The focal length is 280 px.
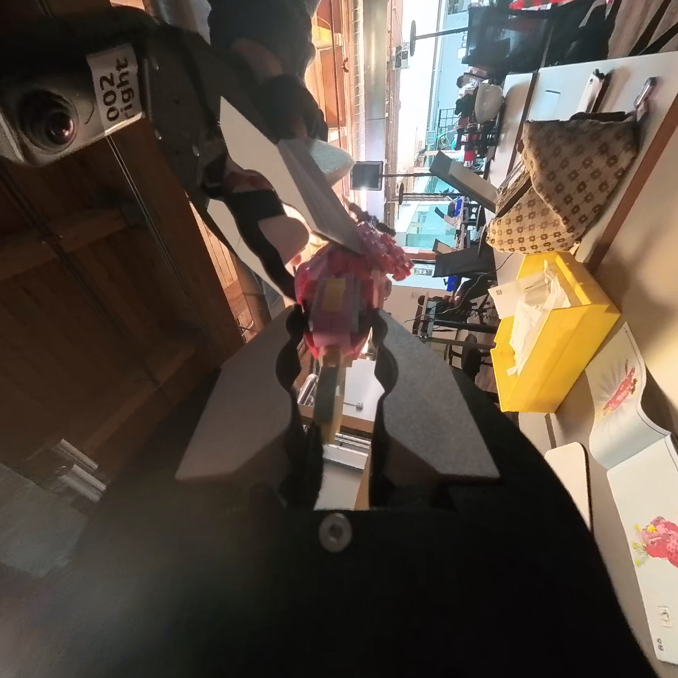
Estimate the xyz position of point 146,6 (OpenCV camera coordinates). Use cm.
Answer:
(-114.7, -197.7, 169.0)

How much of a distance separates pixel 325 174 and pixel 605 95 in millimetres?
845

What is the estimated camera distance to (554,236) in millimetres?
602

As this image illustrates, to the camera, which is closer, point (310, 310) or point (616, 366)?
point (310, 310)

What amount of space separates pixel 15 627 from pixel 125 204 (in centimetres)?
263.8

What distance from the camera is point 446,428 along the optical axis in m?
0.074

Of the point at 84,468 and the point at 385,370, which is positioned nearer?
the point at 385,370

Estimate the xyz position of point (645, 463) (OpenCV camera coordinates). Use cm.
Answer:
(38.0, 15.5, 35.3)

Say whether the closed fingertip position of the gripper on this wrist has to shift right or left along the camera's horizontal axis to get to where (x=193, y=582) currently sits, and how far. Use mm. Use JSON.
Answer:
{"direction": "left", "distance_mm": 23}

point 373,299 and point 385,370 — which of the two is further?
point 373,299

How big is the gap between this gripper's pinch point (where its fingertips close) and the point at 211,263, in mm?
2738

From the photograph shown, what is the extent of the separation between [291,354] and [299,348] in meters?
4.613

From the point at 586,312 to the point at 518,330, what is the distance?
154 mm

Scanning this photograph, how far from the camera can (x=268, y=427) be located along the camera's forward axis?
0.074 meters

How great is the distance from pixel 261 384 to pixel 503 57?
241.8cm

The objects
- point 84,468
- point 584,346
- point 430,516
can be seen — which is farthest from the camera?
point 84,468

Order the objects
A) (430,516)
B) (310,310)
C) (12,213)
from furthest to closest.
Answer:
(12,213) → (310,310) → (430,516)

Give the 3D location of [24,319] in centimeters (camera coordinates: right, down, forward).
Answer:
(-205.6, -12.6, 185.7)

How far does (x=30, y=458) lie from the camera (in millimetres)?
1696

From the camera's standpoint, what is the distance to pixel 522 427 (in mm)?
788

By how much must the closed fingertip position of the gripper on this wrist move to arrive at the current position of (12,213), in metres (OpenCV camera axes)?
(-1.888, -0.710, 1.491)

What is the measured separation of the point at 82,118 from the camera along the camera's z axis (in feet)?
0.483

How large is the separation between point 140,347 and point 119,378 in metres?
0.317

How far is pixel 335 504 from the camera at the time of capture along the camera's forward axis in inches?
158.32

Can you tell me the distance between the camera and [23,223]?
1.705 metres

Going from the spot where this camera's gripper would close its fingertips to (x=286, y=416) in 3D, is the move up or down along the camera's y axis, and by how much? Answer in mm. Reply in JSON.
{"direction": "down", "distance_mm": 36}

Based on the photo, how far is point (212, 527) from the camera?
52 mm
